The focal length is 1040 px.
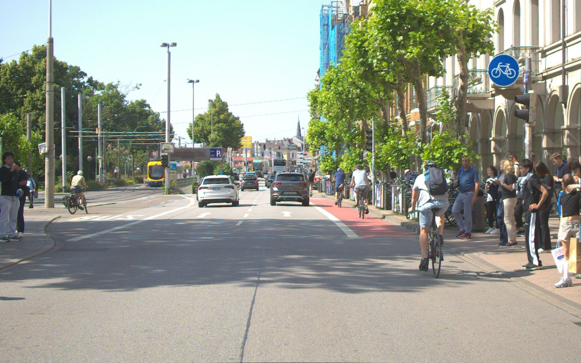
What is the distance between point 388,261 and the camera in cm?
1783

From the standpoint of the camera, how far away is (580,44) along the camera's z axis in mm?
30662

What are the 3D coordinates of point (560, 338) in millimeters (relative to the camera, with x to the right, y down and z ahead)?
(2615, 1539, 9971)

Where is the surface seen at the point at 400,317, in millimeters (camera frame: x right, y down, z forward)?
(1207, 1501, 11204)

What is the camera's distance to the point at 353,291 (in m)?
13.2

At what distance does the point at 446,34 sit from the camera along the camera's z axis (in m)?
30.7

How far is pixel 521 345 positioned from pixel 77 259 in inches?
379

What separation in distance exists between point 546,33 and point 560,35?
8.18 feet

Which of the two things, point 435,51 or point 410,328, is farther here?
point 435,51

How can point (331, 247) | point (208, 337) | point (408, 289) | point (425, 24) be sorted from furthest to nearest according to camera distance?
point (425, 24)
point (331, 247)
point (408, 289)
point (208, 337)

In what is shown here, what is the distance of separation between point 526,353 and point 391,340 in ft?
4.02

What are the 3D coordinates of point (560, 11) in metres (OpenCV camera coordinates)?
(8.64, -5.23, 32.89)

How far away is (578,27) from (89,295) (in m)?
22.5

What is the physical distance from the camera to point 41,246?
19.8m

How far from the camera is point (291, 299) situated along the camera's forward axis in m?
12.2

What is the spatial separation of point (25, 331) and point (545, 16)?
94.5ft

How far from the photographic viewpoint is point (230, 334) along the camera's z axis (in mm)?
9446

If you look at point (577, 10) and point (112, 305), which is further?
point (577, 10)

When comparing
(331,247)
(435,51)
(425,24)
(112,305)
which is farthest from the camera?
(435,51)

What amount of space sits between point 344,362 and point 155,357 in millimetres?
1536

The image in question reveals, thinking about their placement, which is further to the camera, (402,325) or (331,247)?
(331,247)

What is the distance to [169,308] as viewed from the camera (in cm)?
1134

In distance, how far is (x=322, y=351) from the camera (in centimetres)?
882
